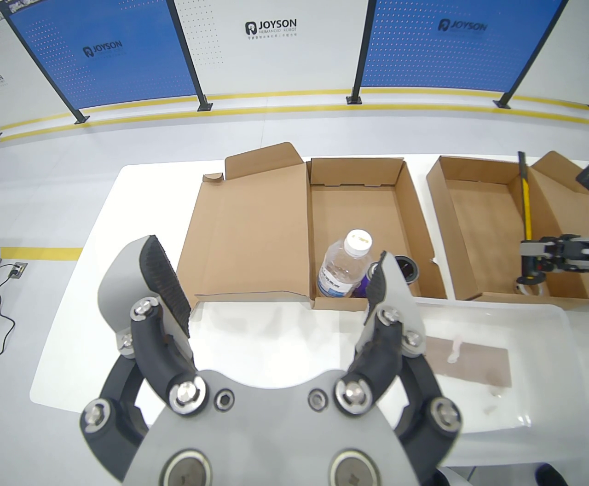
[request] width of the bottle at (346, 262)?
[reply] Approx. 2.4 inches.
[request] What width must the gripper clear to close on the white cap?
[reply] Approx. 1.2 inches.
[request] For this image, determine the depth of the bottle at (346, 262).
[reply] Approx. 11.3 inches.
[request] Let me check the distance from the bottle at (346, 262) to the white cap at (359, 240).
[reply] Approx. 1.5 inches.
